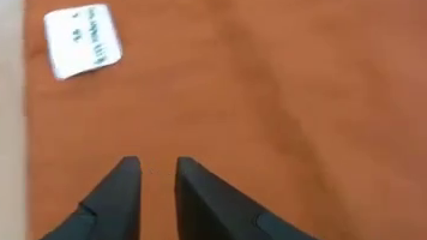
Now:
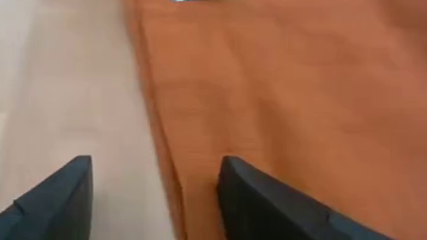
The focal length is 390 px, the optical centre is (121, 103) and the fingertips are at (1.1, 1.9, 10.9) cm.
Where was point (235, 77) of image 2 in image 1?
[99, 150]
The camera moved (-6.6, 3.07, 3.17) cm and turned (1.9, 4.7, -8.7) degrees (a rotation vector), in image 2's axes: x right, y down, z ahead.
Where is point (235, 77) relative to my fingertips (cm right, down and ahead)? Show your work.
In image 1: (99, 150)
Lens distortion: small
Corrected for the turn = (99, 150) rotated by (-1.9, -4.7, 8.7) degrees = (59, 157)
Parallax in x = 59 - 235 = -176 px
Pixels from centre = 59 - 121 = -62 px
Depth = (focal length * move right - pixels from centre * move ahead) / parallax = (390 * (-6.6) - (-62) * 3.17) / (-176) = (-2574 - (-196.54)) / (-176) = -2377.46 / (-176) = 13.5 cm
Right of the camera = (x - centre x) * depth / focal length = (235 - 121) * 13.5 / 390 = 3.9 cm
Down from the camera = (y - centre y) * depth / focal length = (77 - 103) * 13.5 / 390 = -0.9 cm
From the fingertips = (right, down, depth) - fingertips = (3.9, -0.9, 13.5) - (1.1, 1.9, 10.9) = (2.8, -2.8, 2.6) cm
Between the fingers? no
